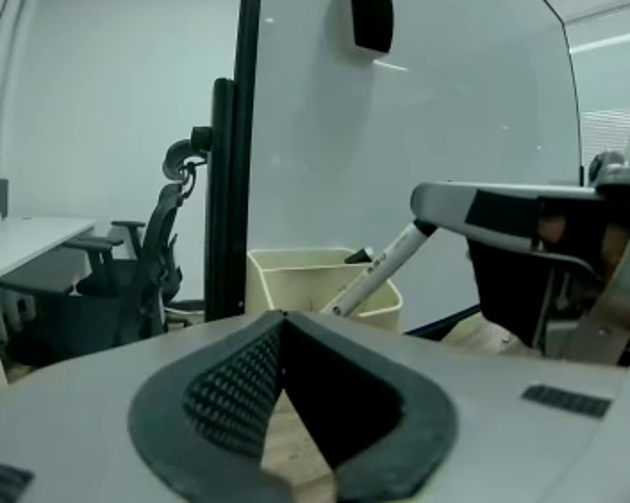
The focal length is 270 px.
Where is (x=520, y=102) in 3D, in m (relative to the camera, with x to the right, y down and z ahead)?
(0.452, -0.286, 0.452)

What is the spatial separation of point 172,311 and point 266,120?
196.5 centimetres

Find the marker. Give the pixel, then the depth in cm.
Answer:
[395, 261], 17.4 cm

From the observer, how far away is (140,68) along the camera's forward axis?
4.344 feet

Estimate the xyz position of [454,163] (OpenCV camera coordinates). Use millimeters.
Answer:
(213, -123, 374)

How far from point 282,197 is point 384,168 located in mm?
135

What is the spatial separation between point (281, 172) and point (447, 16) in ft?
1.279

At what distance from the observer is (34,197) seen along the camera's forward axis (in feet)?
4.051

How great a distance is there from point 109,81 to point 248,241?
1979 mm

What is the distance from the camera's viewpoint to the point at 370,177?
0.309 meters

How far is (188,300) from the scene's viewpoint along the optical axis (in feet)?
6.380

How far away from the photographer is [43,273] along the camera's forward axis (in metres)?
0.659

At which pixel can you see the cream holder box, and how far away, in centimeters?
(306,272), 24.5 centimeters

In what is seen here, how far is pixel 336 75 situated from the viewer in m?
0.256

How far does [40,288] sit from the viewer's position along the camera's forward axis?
0.568m

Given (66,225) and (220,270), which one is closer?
(220,270)

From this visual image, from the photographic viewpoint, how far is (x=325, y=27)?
0.770 ft

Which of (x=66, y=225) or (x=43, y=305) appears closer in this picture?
(x=43, y=305)

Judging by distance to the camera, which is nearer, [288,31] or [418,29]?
[288,31]
